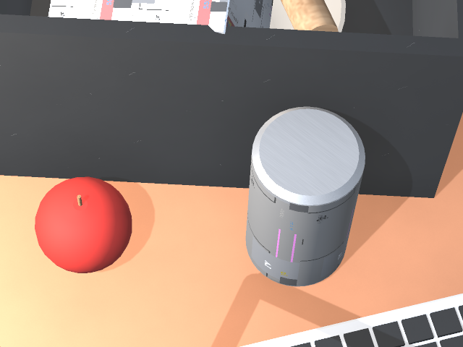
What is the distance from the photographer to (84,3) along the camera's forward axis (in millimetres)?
778

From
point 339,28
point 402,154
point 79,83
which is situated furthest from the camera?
point 339,28

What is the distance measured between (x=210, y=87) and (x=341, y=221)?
0.365 feet

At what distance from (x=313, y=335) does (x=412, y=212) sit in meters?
0.12

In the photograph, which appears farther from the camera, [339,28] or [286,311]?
[339,28]

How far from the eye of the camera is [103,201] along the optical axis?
0.83 metres

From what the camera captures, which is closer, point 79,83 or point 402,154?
point 79,83

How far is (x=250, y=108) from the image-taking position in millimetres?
809

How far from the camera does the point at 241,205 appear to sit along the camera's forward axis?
892mm

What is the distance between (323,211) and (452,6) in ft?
0.47

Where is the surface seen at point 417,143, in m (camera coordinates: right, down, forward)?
(0.116, -0.019, 0.836)

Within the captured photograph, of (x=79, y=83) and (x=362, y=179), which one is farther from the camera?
(x=362, y=179)

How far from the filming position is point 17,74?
2.586ft

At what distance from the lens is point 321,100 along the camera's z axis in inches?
31.38

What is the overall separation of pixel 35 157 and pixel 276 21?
205mm

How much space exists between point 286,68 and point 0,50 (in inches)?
6.49

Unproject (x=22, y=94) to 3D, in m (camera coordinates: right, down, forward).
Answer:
(-0.126, -0.048, 0.807)

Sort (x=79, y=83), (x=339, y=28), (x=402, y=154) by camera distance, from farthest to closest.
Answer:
(x=339, y=28)
(x=402, y=154)
(x=79, y=83)

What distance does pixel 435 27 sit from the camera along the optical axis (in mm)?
849

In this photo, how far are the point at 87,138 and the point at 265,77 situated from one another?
13.7 cm

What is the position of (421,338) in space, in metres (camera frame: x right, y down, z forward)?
(0.118, 0.103, 0.831)

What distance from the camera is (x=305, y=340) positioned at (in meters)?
0.83

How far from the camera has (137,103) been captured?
809mm
